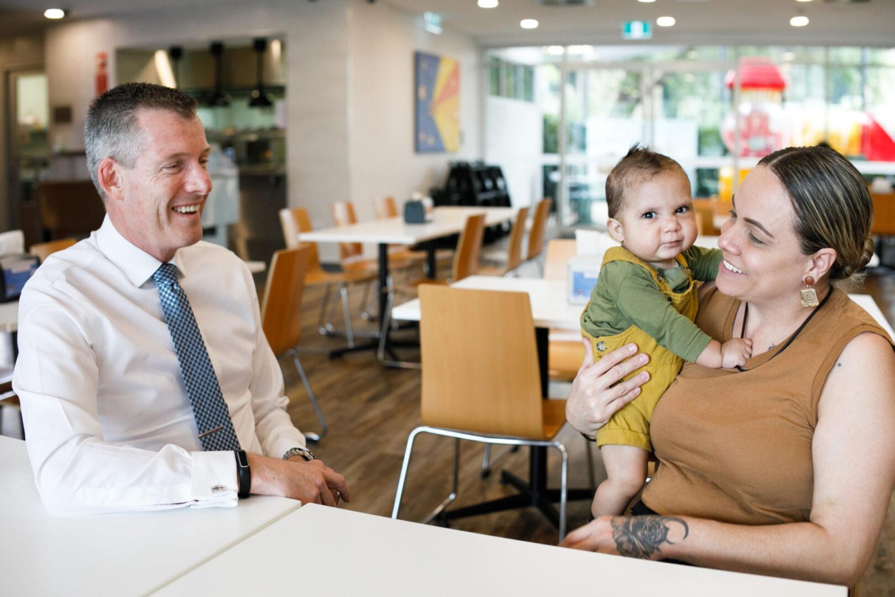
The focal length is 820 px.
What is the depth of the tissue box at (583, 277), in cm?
288.3
